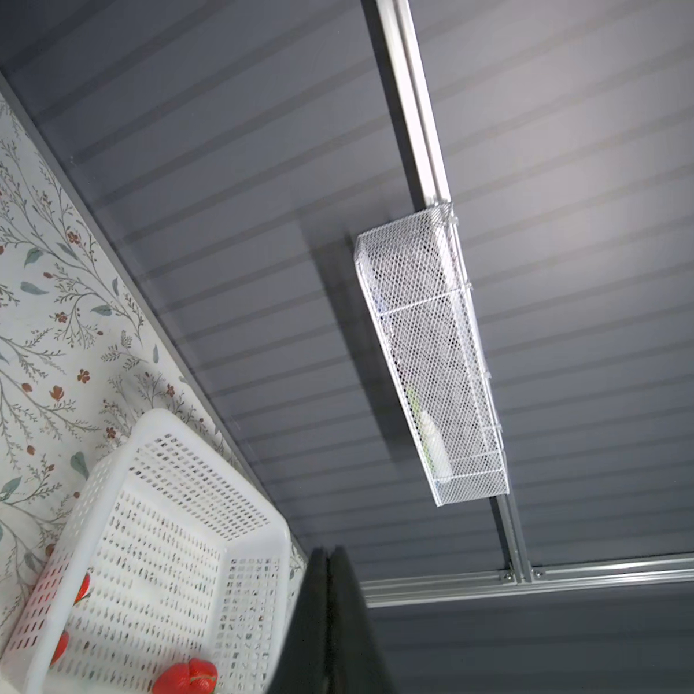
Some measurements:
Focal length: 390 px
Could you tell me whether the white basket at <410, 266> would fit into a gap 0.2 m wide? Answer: Yes
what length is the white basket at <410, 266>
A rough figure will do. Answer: 0.39 m
